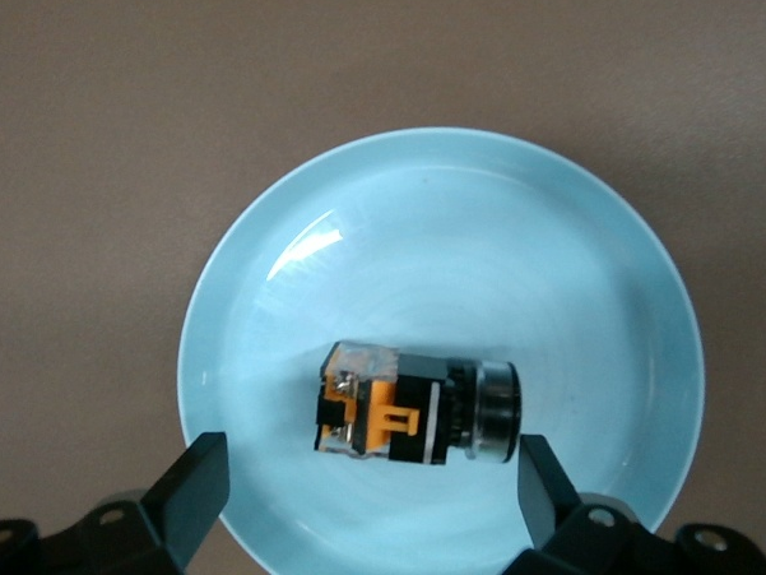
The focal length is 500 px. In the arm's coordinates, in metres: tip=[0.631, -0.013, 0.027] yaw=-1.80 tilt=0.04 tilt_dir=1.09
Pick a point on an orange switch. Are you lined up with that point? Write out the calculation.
Orange switch: at (414, 406)
Spot straight below the gripper: (373, 461)
Gap right in the picture: about 0.015 m
Gap up in the picture: about 0.021 m
Picture right, in the arm's axes = (cos(yaw), sin(yaw)) = (cos(-1.80), sin(-1.80)) = (-0.227, -0.974)
Picture up, in the arm's axes = (-sin(yaw), cos(yaw)) = (0.974, -0.227)
Move = gap right * picture right + gap up * picture up = 0.015 * (-0.227, -0.974) + 0.021 * (0.974, -0.227) = (0.017, -0.019) m
New position = tip + move = (0.631, -0.013) + (0.017, -0.019) = (0.648, -0.032) m
Length of the move = sqrt(0.017^2 + (-0.019)^2) = 0.025 m
Lined up (within 0.02 m)? 0.025 >= 0.02, so no
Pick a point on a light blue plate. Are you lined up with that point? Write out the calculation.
Light blue plate: at (566, 283)
Spot straight below the gripper: (373, 461)
Gap right in the picture: about 0.070 m
Gap up in the picture: about 0.056 m
Picture right, in the arm's axes = (cos(yaw), sin(yaw)) = (cos(-1.80), sin(-1.80)) = (-0.227, -0.974)
Picture up, in the arm's axes = (-sin(yaw), cos(yaw)) = (0.974, -0.227)
Move = gap right * picture right + gap up * picture up = 0.070 * (-0.227, -0.974) + 0.056 * (0.974, -0.227) = (0.039, -0.081) m
New position = tip + move = (0.631, -0.013) + (0.039, -0.081) = (0.670, -0.094) m
Length of the move = sqrt(0.039^2 + (-0.081)^2) = 0.090 m
Lined up (within 0.02 m)? 0.090 >= 0.02, so no
